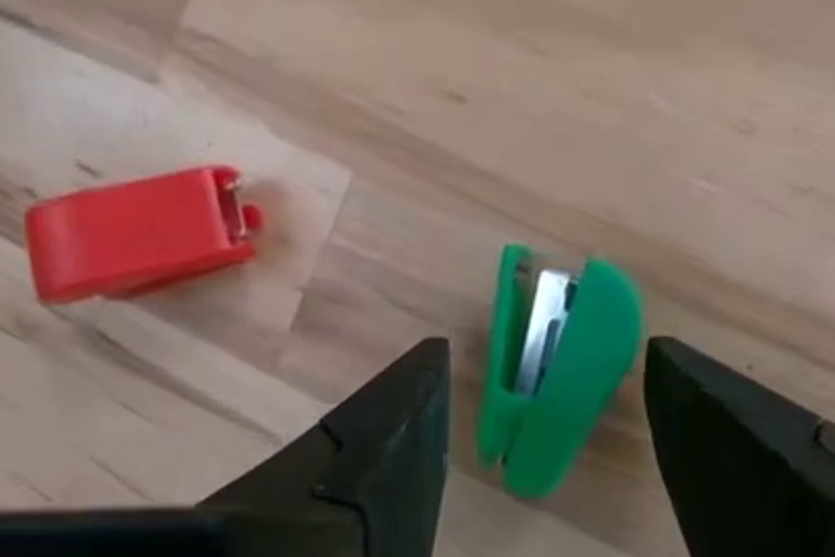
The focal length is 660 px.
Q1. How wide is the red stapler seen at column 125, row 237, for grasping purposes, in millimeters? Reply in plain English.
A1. From the image, the width of the red stapler seen at column 125, row 237 is estimated at 19 mm.

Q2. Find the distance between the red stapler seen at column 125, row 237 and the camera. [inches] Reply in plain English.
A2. The distance between the lens and the red stapler seen at column 125, row 237 is 4.7 in.

